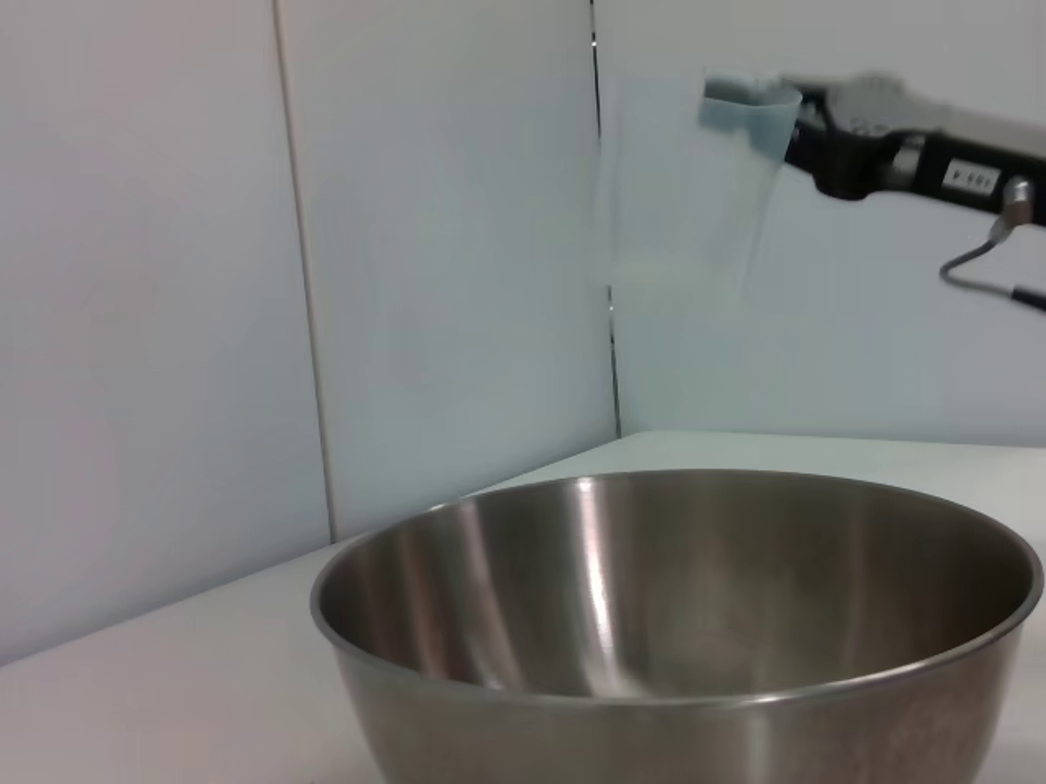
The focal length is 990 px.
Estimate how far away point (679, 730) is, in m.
0.21
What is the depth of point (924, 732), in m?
0.23
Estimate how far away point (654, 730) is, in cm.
21.5
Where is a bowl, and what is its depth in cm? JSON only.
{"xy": [687, 654], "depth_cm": 38.4}
